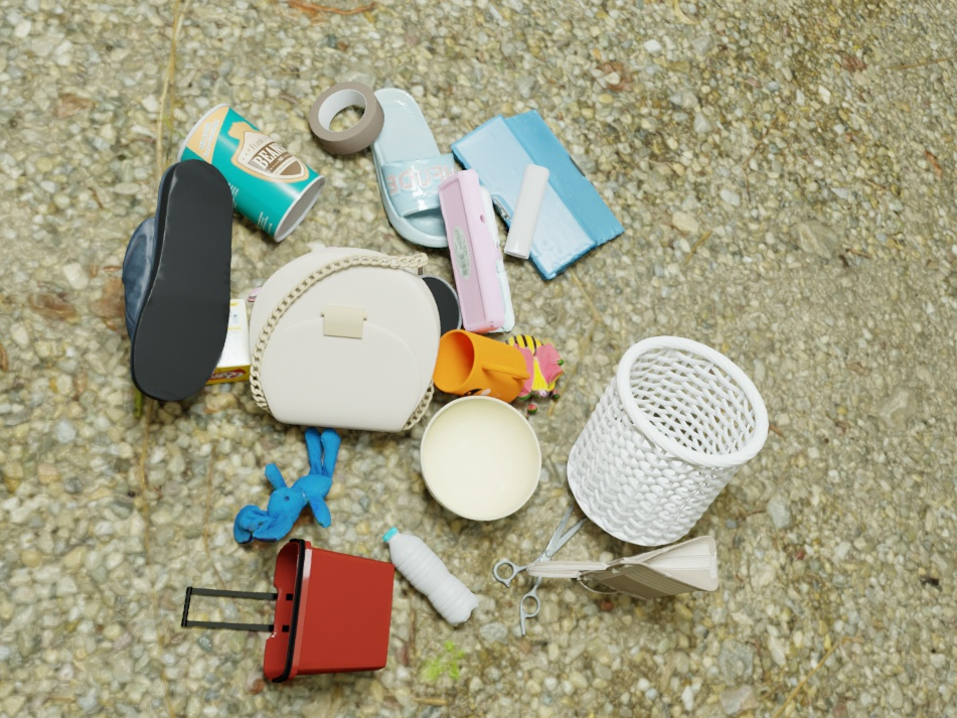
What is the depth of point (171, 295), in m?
0.971
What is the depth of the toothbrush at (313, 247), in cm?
115.3
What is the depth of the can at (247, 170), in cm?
112.8
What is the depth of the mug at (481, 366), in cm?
113.4
